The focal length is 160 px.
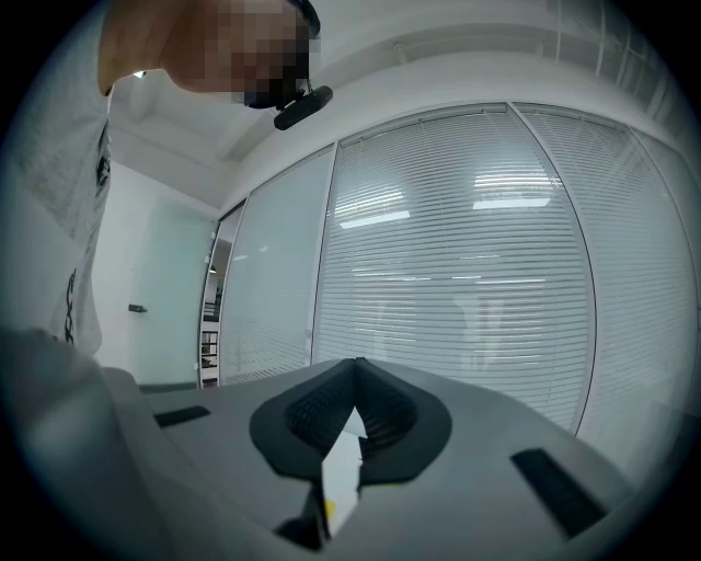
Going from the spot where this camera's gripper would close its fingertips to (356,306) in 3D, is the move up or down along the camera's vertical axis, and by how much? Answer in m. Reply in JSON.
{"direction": "down", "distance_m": 0.056}

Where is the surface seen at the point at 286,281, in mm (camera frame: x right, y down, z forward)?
(-348, 15, 842)

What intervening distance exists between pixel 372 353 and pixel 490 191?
0.748 metres

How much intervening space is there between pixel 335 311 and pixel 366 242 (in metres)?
0.314

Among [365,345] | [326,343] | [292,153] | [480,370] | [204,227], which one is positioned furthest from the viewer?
[204,227]

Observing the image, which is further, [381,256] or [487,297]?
[381,256]

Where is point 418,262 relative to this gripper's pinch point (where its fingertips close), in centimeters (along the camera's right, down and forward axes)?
(24.3, -10.9, 45.4)

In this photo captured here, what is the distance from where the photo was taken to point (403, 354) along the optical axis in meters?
0.524

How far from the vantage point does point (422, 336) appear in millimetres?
507

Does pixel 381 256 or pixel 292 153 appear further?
pixel 292 153

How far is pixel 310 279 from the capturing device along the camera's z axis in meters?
0.763

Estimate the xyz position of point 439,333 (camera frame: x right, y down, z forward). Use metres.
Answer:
(0.282, 0.179, 0.483)

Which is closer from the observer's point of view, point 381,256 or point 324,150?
point 381,256

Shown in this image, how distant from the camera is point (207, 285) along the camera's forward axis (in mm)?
1615

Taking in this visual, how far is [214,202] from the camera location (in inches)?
70.45

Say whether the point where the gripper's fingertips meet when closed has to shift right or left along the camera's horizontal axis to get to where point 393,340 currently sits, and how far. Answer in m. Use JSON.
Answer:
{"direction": "right", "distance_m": 0.152}

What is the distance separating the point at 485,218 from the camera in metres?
0.467

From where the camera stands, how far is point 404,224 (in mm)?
611

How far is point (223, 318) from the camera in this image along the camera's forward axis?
1.144 m

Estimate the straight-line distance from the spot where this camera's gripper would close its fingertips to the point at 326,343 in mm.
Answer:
612

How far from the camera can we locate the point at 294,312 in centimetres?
77.4

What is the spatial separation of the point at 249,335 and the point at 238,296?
33.0cm

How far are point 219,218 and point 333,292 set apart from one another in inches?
83.82

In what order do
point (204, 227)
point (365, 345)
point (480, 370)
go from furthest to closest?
point (204, 227), point (365, 345), point (480, 370)

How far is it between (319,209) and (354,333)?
644 mm

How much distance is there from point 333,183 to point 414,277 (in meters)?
0.673

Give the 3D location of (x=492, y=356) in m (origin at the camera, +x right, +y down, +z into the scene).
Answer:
(0.430, 0.241, 0.390)
